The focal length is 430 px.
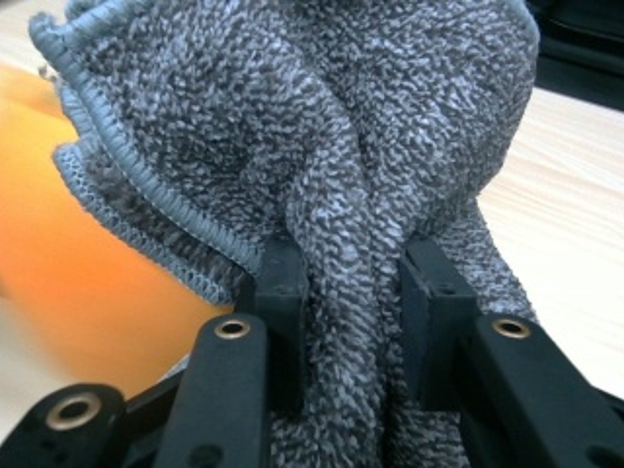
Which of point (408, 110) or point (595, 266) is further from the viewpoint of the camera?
point (595, 266)

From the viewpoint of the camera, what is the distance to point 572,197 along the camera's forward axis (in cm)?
34.6

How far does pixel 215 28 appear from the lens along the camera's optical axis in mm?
83

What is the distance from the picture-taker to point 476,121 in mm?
91

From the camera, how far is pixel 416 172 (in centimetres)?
8.9

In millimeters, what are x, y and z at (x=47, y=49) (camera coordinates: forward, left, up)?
(80, 51, 35)

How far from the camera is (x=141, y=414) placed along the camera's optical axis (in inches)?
2.49

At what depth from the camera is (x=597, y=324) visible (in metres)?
0.275

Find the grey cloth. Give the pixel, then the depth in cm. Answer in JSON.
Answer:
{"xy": [326, 127], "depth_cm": 8.8}

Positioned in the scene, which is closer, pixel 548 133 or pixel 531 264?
pixel 531 264

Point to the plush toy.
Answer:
[43,233]

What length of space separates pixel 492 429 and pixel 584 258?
0.299 metres

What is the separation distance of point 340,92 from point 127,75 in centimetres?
4.5

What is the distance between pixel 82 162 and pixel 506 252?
11.39 inches

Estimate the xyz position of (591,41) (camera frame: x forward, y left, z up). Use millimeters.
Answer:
(1057, -701, 482)

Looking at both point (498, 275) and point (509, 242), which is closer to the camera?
point (498, 275)

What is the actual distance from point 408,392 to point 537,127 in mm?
397

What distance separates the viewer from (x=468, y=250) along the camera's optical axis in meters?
0.106

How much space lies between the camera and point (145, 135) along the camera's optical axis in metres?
0.088
